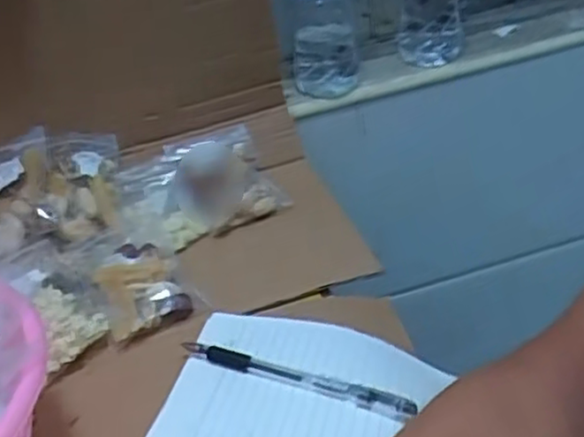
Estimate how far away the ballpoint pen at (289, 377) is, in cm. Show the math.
Edge pixels: (184, 343), (417, 414)
Actual size parallel to the image plane: about 15.3 cm
Size in pixels = sqrt((417 - 184)^2 + (414 - 343)^2) = 244 px
Focal length: about 710 px
Distance = focal length * actual size / size in pixels = 710 * 15.3 / 244 = 44.5 cm
